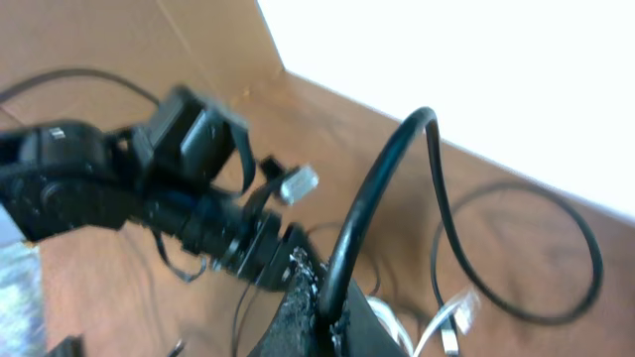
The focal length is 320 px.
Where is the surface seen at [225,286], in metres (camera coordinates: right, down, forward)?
(-0.151, 0.186, 0.547)

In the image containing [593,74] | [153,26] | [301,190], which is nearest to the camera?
[301,190]

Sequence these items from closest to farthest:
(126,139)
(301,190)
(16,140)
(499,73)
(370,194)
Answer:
1. (370,194)
2. (16,140)
3. (126,139)
4. (301,190)
5. (499,73)

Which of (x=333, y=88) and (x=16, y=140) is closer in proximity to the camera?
(x=16, y=140)

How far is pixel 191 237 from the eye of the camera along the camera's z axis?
0.884 ft

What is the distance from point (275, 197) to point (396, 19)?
38.4cm

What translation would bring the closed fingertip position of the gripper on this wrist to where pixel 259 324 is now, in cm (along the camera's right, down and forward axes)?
(-8.3, 18.9, 39.1)

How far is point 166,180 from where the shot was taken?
0.849ft

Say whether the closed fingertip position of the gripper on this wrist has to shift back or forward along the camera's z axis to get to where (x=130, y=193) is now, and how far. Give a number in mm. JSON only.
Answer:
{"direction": "forward", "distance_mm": 134}

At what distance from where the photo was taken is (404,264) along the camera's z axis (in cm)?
47.3

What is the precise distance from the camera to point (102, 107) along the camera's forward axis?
29.30 inches

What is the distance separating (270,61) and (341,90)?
0.900ft

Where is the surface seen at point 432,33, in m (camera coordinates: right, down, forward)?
(0.179, -0.220, 0.489)

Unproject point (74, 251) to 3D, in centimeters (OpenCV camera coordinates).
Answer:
(-54.9, 17.0, 73.0)

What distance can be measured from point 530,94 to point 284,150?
0.462m

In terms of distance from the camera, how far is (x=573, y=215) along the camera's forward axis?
1.444 feet

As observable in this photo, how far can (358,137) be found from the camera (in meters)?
0.668

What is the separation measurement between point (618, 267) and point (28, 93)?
1035mm

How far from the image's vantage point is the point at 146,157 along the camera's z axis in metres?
0.235

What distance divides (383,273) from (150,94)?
688 mm

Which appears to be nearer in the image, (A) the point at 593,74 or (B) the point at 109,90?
(A) the point at 593,74

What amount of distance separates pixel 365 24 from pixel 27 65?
0.670 m

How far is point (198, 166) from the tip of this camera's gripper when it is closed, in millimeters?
187

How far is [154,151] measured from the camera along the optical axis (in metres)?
0.234

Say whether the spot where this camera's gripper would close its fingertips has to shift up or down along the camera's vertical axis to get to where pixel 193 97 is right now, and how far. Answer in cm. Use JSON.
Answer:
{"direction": "up", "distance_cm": 9.3}

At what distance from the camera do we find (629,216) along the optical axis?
418 millimetres

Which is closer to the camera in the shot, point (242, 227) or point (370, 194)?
point (370, 194)
